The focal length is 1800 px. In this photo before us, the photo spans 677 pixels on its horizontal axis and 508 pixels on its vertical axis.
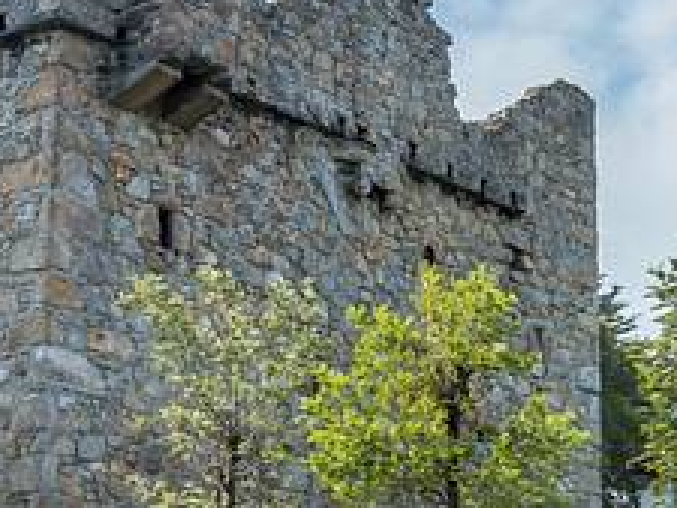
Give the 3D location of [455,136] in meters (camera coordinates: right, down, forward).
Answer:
(1.32, -1.31, 20.24)

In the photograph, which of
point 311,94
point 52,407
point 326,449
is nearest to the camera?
point 326,449

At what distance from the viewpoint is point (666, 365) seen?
36.4 feet

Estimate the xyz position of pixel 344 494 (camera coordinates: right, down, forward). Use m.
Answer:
(0.04, 1.55, 11.56)

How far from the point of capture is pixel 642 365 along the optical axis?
11.2 m

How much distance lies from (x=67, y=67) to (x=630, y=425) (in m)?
22.0

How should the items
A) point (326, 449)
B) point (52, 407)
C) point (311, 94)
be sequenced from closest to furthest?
point (326, 449)
point (52, 407)
point (311, 94)

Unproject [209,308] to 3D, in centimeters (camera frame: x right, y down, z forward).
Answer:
(-94, 40, 1315)

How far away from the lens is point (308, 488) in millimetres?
17155

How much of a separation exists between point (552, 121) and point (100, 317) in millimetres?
8243

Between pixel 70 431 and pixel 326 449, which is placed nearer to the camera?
pixel 326 449

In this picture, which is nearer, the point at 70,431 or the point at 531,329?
the point at 70,431

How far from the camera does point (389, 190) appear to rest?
62.2 ft

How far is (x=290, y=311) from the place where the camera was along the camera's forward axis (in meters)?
12.4

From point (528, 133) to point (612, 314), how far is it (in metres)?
17.2

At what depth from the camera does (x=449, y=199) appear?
65.8 feet

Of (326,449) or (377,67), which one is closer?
(326,449)

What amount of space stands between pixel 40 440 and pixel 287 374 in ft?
11.5

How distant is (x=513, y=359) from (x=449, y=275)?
797 centimetres

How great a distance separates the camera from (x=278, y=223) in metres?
17.5

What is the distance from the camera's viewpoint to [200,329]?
12223 millimetres

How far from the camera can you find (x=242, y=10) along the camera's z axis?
681 inches

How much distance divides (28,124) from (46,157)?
0.41 meters
